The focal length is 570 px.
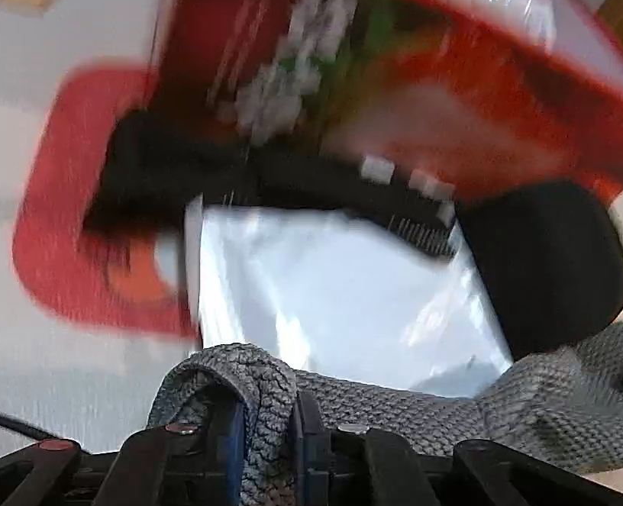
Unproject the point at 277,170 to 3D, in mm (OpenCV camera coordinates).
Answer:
(-15, -38, 262)

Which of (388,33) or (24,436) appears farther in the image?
(388,33)

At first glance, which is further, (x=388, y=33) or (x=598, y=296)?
(x=598, y=296)

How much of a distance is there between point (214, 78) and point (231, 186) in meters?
0.05

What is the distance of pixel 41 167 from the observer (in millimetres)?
248

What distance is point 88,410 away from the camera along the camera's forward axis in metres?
0.19

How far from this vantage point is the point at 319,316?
238 mm

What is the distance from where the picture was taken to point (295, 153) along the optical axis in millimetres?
274

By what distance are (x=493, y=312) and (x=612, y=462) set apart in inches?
3.89

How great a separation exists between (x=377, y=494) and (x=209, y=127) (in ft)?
0.76

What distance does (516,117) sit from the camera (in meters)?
0.29

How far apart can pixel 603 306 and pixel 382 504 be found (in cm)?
25.5

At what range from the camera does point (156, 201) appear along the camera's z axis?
0.762 feet

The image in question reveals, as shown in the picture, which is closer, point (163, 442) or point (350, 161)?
point (163, 442)

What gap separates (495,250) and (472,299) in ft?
0.11

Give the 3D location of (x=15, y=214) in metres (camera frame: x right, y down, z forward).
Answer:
(-0.129, -0.018, 0.227)

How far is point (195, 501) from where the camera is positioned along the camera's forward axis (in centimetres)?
9.2

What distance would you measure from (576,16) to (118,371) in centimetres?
42.6

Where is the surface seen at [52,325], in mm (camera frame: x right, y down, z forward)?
(-101, 28, 207)

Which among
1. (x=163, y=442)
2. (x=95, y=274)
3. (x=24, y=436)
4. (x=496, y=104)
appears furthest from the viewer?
(x=496, y=104)

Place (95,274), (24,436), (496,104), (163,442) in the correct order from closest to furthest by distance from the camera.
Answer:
(163,442)
(24,436)
(95,274)
(496,104)

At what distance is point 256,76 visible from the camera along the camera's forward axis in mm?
257

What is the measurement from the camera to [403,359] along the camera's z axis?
0.805ft
